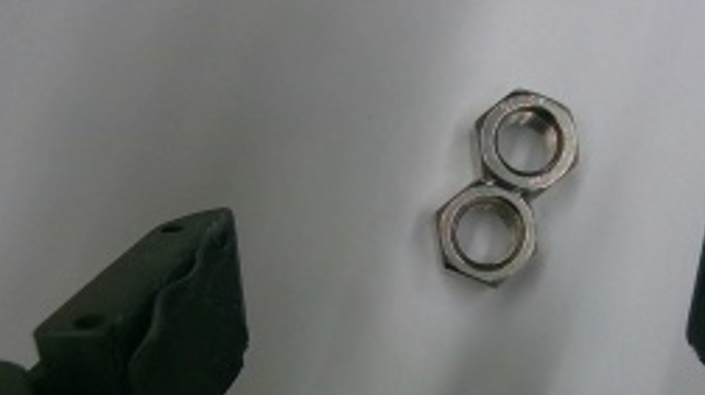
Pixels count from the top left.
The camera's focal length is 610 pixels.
Prompt: How wide is the small silver hexagonal steel nut at column 482, row 194, for grasping purposes?
(A) 0.8 inches
(B) 1.6 inches
(C) 0.4 inches
(D) 3.0 inches
Response: (A) 0.8 inches

